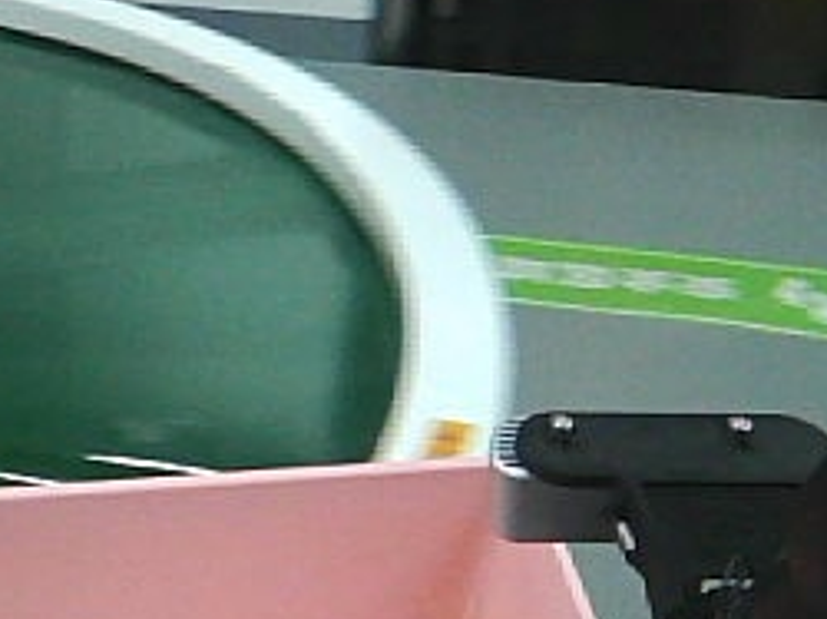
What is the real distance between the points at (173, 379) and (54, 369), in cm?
8.3
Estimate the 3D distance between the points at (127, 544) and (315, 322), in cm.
63.2
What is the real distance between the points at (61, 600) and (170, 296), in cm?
66.0
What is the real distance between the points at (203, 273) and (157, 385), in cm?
18.2
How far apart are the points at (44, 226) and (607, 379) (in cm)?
49.4
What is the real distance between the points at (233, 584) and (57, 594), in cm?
5.6
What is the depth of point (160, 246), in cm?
124.0
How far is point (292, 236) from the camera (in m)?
1.246
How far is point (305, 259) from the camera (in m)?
1.212
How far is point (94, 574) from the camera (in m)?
0.506
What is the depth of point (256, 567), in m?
0.518
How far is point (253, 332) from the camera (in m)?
1.114
